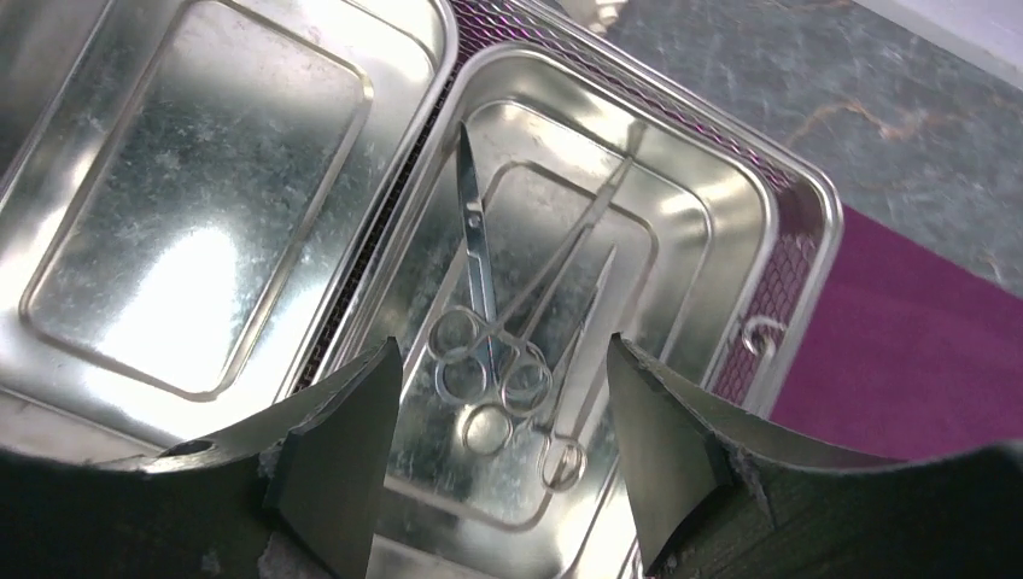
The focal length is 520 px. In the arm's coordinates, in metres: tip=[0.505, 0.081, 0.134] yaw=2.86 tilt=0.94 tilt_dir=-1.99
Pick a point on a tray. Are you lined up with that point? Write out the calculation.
Tray: at (672, 253)
Where the gripper would land if lowered vertically: (464, 333)
Gap right in the image ≈ 0.111 m
Gap up in the image ≈ 0.041 m
Image right, in the arm's axes = (cos(yaw), sin(yaw)) = (cos(2.86), sin(2.86)) = (-0.961, 0.278)
Image up, in the arm's axes = (-sin(yaw), cos(yaw)) = (-0.278, -0.961)
Move = gap right * image right + gap up * image up = 0.111 * (-0.961, 0.278) + 0.041 * (-0.278, -0.961) = (-0.118, -0.009) m
Target = tip + move = (0.505, 0.081) + (-0.118, -0.009) = (0.387, 0.072) m
Length of the move = sqrt((-0.118)^2 + (-0.009)^2) = 0.118 m
Lined up (within 0.02 m)? 0.118 >= 0.02, so no
